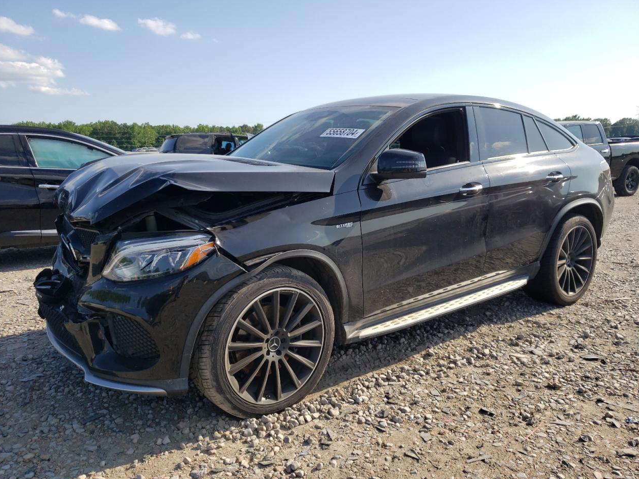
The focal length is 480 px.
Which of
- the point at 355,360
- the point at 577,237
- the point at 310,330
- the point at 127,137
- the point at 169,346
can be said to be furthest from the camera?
the point at 127,137

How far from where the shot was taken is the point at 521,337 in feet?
12.2

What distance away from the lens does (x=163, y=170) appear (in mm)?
2376

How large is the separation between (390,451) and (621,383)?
169 cm

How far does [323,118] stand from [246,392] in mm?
2147

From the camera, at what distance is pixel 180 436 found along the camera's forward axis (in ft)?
8.30

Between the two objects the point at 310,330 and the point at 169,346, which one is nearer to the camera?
the point at 169,346

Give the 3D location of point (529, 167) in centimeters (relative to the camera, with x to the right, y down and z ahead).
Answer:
(173, -60, 392)

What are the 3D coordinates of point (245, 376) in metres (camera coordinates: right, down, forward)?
(-0.40, 0.74, 2.58)

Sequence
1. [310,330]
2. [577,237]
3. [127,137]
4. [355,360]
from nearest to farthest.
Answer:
1. [310,330]
2. [355,360]
3. [577,237]
4. [127,137]

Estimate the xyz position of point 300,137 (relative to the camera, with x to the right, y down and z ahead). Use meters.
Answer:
(-0.15, -0.76, 3.57)

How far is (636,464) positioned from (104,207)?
281 cm

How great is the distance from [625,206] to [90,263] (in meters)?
12.1

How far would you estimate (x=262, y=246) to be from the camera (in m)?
2.47

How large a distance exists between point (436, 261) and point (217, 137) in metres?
9.86

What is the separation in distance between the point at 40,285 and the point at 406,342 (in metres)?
2.49

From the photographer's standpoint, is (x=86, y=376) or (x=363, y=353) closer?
(x=86, y=376)

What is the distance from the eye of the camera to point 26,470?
2.26 metres

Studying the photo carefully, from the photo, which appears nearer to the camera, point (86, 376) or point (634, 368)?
point (86, 376)

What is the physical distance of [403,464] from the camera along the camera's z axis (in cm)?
228

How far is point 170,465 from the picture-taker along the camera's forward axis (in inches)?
90.6

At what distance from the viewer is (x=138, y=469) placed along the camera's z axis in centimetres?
227

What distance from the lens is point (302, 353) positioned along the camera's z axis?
9.05 ft
